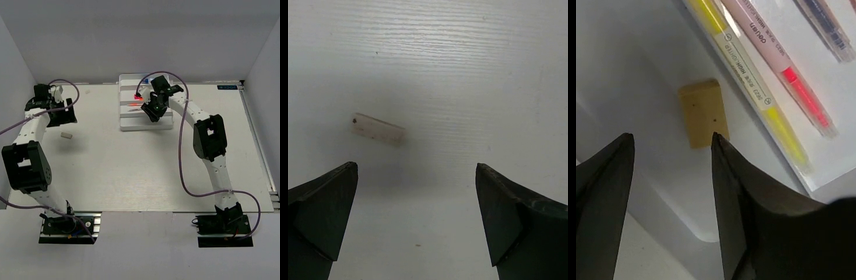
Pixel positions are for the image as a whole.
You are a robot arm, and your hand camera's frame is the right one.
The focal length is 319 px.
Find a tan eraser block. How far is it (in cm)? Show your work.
Location: (703, 113)
Endpoints: (684, 118), (723, 109)
Size in pixels = √((723 − 684)² + (118 − 109)²) = 40 px
True size ≈ 2.1 cm
Distance from the camera = focal length × true size / size in pixels = 319 × 2.1 / 40 = 16.7 cm
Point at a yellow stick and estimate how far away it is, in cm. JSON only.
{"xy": [706, 7], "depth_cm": 14.9}
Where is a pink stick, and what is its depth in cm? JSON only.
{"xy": [755, 27], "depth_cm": 15.5}
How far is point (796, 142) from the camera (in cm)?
18.0
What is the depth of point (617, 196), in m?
0.114
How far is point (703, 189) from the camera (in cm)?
19.6
